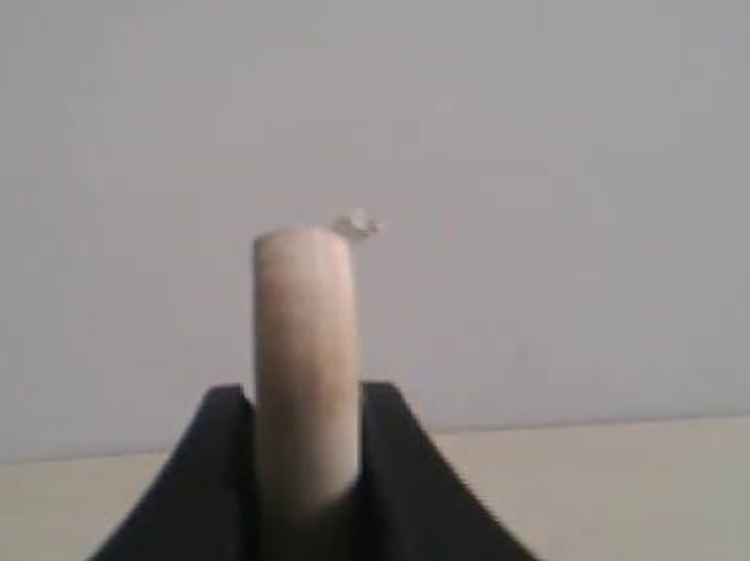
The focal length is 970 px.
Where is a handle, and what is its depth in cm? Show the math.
Position in the image: (306, 339)
Opposite edges: (256, 471), (360, 470)
Size in the image = √((360 - 256)² + (471 - 470)²) = 104 px
True size ≈ 1.0 cm
Distance = focal length × true size / size in the image = 970 × 1.0 / 104 = 9.3 cm
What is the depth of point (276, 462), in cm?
9.4
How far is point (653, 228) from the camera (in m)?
0.496
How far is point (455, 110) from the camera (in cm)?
47.5
